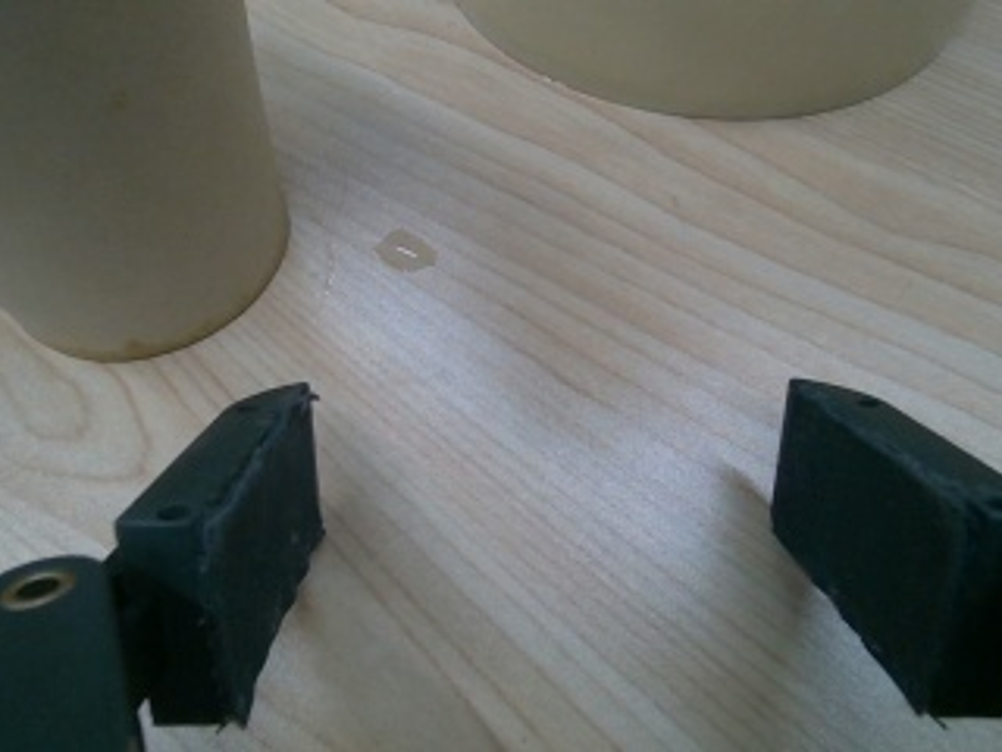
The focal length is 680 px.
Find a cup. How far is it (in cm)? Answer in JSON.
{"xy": [702, 57], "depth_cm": 13.8}
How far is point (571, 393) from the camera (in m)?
0.115
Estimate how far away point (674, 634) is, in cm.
9.6
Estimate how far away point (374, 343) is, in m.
0.120
